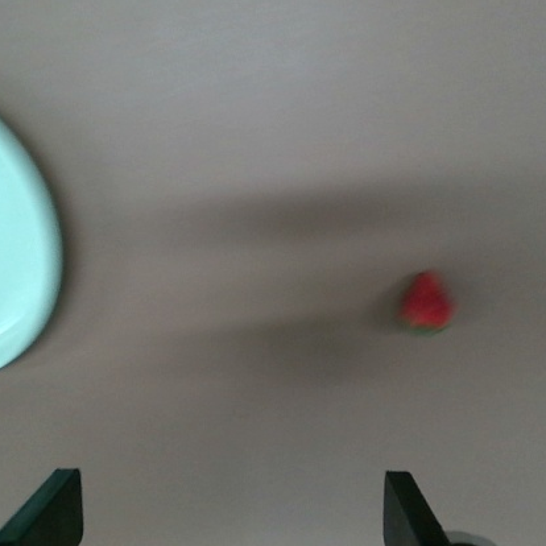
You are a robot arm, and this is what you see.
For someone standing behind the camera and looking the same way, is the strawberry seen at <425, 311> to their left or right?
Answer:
right
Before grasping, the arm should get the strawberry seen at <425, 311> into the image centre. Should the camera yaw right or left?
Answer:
right
